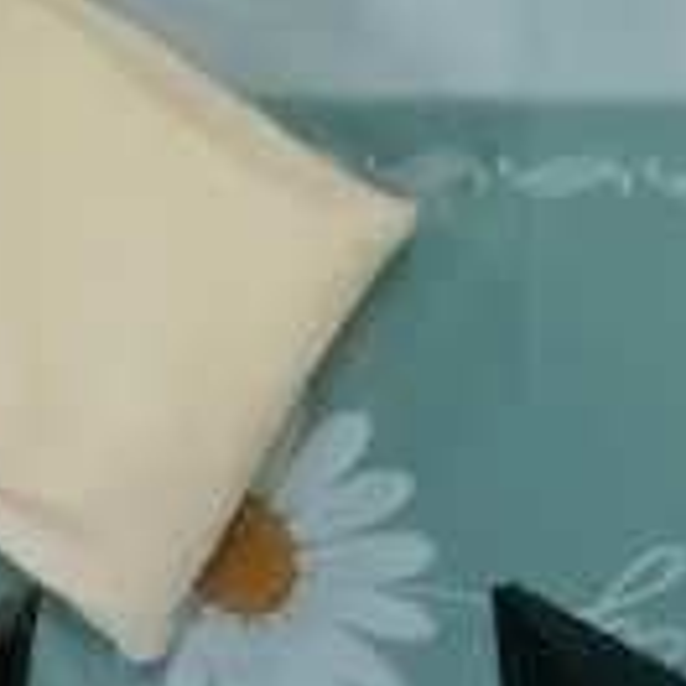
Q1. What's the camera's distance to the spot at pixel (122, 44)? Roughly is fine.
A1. Around 342 mm

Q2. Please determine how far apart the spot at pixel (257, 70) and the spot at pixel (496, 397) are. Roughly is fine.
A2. Around 114 mm

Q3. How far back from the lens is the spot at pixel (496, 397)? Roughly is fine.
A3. Around 320 mm

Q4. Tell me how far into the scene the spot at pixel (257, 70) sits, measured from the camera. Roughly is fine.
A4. Around 339 mm

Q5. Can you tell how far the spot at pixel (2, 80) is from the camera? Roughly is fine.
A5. Around 361 mm

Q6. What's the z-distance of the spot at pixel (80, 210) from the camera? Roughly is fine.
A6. Around 353 mm

